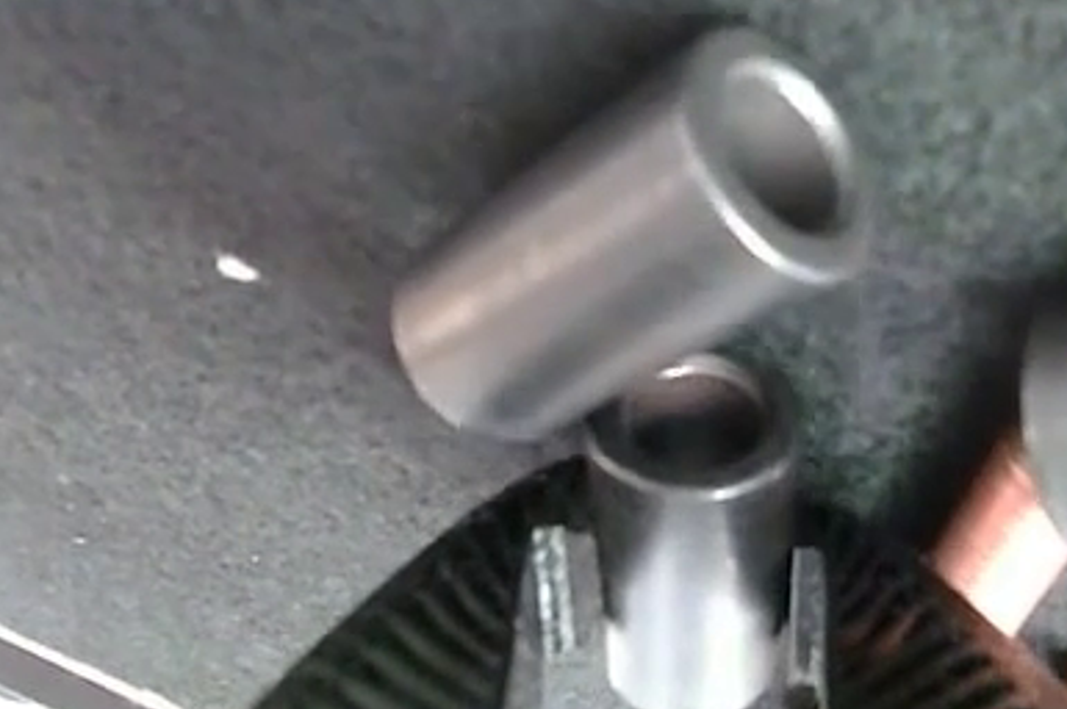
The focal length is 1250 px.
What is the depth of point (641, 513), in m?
0.109
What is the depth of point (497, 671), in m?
0.099
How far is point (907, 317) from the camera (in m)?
0.112
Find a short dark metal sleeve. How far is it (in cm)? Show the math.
Position in the image: (688, 491)
Edge pixels: (597, 540), (794, 540)
Size in the image = 794 − 597 = 197 px
Physical size ≈ 1.8 cm
Depth = focal length × physical size / size in the image = 1250 × 1.8 / 197 = 11.4 cm
